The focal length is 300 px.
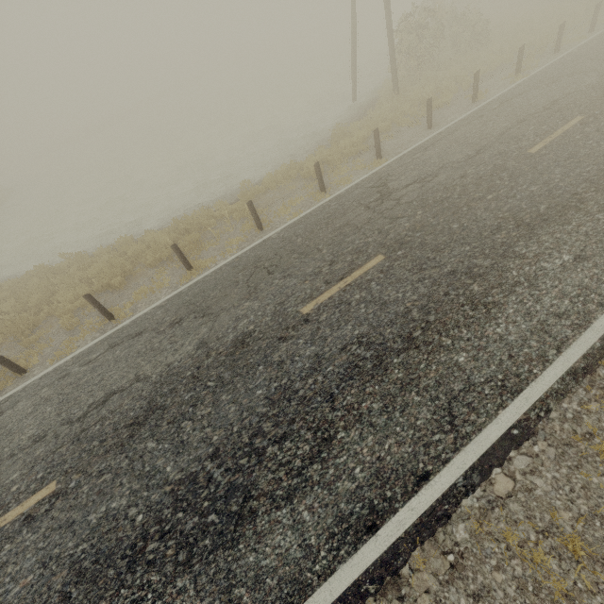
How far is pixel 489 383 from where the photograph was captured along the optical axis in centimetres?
429

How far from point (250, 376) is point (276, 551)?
256 centimetres

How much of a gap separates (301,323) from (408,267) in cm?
249

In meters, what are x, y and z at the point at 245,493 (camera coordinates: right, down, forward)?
(-0.78, 2.64, 4.17)

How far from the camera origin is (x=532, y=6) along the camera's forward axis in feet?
71.2

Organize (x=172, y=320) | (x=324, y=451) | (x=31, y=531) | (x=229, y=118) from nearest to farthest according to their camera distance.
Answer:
(x=324, y=451), (x=31, y=531), (x=172, y=320), (x=229, y=118)

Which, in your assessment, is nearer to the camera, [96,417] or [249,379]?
[249,379]

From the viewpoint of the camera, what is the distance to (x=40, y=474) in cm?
533

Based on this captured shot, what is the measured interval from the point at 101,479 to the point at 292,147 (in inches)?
612

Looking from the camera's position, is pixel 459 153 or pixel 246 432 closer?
pixel 246 432

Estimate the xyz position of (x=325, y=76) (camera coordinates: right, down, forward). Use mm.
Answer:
(2099, -20438, 27422)

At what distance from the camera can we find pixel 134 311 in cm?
859

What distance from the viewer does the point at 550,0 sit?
21.3 m

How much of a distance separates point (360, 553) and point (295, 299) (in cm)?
434

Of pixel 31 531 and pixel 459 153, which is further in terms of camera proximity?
pixel 459 153

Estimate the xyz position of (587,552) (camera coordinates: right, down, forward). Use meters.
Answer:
(2.90, 2.54, 3.06)

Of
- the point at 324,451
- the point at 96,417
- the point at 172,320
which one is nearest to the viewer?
the point at 324,451

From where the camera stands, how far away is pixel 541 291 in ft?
16.5

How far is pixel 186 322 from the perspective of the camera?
283 inches

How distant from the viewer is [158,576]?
3.80 metres

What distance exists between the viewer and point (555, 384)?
408 centimetres

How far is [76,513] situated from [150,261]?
7.34 metres
